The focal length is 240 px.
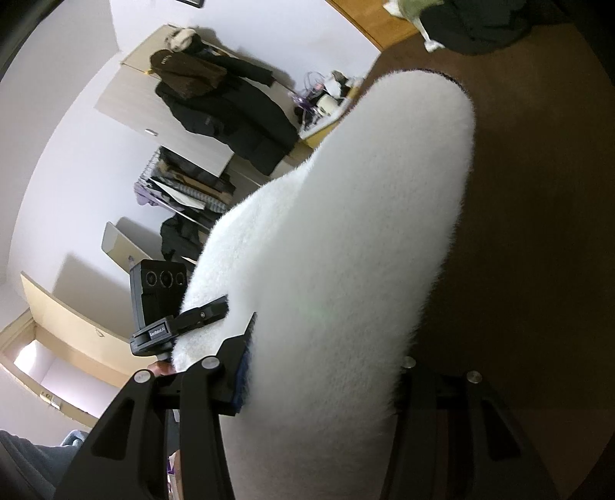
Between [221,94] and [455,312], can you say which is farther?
[221,94]

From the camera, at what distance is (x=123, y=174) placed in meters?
1.48

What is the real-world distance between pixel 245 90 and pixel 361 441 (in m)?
1.63

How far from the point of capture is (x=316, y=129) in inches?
49.01

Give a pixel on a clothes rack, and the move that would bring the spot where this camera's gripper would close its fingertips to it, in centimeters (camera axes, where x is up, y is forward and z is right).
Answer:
(181, 189), offset (52.0, 141.0, -92.3)

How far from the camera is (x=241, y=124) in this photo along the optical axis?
1.22 meters

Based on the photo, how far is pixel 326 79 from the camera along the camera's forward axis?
3.909 feet

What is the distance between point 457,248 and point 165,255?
2.06m

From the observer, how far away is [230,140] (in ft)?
4.10

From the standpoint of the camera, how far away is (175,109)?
1.04 m

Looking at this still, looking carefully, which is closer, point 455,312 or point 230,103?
point 455,312

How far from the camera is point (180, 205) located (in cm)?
162.7

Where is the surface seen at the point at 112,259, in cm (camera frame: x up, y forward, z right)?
(-4.8, 161.4, -174.6)

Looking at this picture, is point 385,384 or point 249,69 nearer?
point 385,384

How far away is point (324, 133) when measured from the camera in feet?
4.13

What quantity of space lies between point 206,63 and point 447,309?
161.0cm

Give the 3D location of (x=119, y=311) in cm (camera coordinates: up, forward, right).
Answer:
(-49.8, 155.4, -161.9)

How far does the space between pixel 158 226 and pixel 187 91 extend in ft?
3.95
